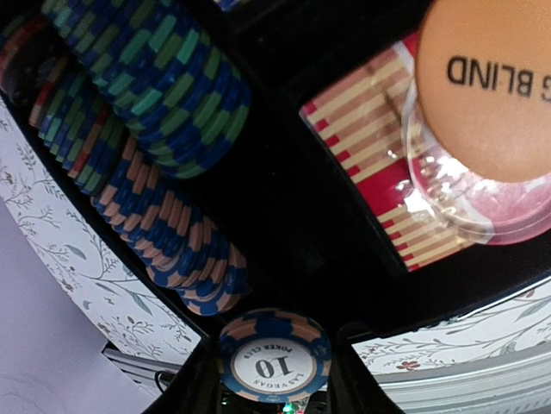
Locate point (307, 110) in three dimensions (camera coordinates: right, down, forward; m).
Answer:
(0.009, -0.024, 0.074)

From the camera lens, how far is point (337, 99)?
0.070 meters

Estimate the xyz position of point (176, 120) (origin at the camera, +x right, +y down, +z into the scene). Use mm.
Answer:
(-25, -22, 73)

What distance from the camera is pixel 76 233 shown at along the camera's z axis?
0.605 ft

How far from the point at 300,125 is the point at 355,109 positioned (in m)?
0.016

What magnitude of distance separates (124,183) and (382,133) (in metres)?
0.084

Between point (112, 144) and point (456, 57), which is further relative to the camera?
point (112, 144)

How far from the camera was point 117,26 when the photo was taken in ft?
0.209

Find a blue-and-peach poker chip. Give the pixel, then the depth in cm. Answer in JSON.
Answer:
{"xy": [274, 355], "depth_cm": 8.3}

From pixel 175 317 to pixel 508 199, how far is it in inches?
8.26

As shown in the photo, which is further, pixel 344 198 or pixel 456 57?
pixel 344 198

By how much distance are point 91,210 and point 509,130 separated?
14.3 cm

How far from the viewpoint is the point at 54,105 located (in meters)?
0.081

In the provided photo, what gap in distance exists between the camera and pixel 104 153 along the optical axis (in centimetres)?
9.0

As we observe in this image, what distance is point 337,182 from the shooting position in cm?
8.3

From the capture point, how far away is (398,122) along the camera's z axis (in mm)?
68

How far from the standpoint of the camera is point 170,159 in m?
0.079

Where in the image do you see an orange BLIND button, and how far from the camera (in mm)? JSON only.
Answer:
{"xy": [491, 82], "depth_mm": 44}

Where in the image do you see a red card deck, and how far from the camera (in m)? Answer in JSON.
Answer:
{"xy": [370, 142], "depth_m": 0.073}
